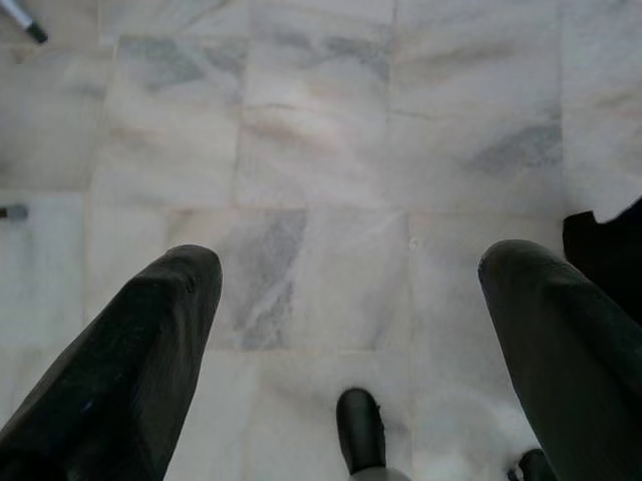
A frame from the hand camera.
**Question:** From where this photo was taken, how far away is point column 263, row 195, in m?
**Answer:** 0.727

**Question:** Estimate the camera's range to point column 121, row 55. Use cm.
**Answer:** 81.8

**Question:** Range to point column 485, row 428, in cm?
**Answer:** 63.3

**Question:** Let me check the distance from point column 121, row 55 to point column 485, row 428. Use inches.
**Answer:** 37.8

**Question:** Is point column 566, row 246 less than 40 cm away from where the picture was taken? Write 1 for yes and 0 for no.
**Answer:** 0

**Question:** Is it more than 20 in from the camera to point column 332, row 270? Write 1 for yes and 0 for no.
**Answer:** 1

